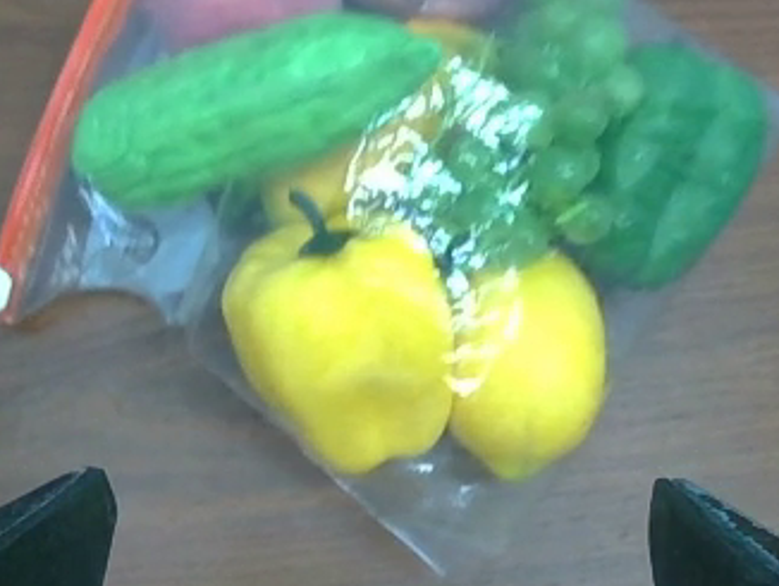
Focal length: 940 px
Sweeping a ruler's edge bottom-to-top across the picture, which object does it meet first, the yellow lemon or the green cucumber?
the yellow lemon
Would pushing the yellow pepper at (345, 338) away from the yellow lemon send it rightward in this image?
no
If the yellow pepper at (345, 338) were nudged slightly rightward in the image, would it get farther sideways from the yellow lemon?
no
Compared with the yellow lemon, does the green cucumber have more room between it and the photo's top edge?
no
